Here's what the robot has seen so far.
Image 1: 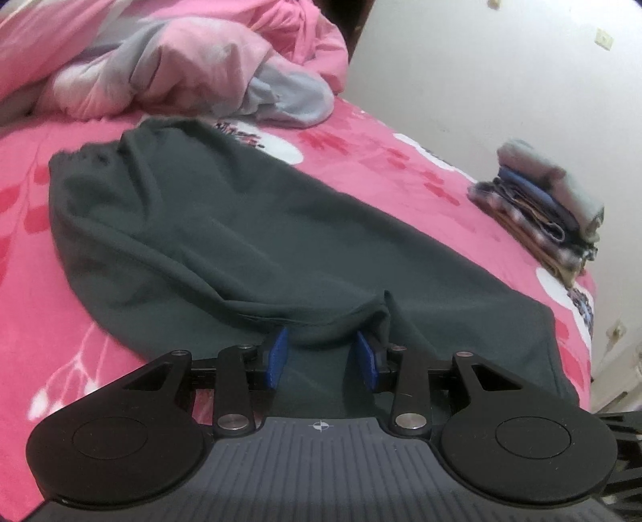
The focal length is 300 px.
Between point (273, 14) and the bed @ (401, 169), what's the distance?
21.5 inches.
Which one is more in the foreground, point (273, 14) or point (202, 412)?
Point (202, 412).
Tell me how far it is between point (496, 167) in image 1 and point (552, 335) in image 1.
49.8 inches.
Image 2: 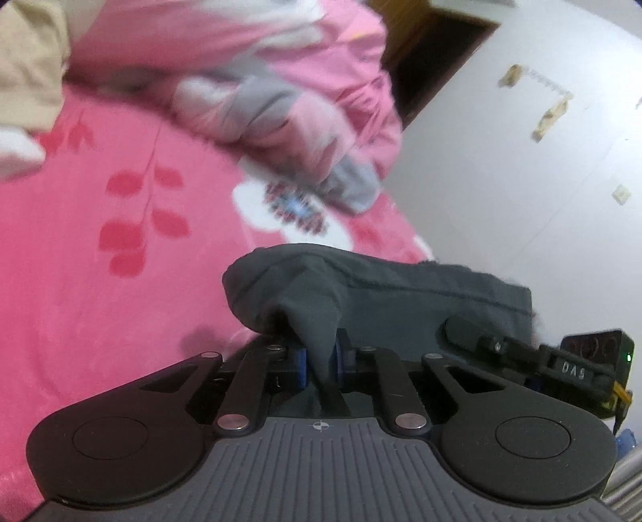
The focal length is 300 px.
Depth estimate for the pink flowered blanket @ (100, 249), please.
7.9 inches.
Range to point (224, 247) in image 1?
7.4 inches.
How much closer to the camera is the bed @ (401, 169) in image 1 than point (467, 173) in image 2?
43.0 inches.
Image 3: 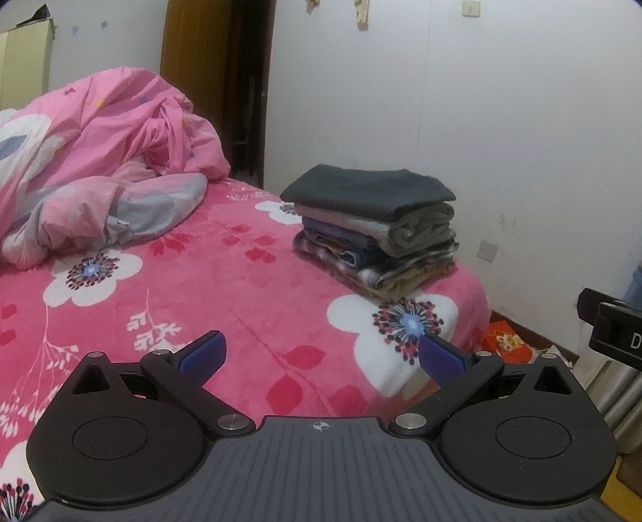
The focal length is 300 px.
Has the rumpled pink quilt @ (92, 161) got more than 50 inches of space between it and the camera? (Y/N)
N.
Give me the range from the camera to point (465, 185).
46.0 inches.
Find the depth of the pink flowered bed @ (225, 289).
19.2 inches.
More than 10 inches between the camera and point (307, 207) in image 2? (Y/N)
Y.
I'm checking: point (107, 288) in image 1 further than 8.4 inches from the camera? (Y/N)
N.
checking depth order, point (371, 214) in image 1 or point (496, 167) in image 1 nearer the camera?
Point (371, 214) in image 1.
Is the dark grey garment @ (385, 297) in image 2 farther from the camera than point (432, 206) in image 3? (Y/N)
N.
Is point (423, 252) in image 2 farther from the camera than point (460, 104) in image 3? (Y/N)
N.
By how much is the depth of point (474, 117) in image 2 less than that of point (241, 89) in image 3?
28.2 inches.
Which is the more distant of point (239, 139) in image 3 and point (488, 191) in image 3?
Point (239, 139) in image 3.
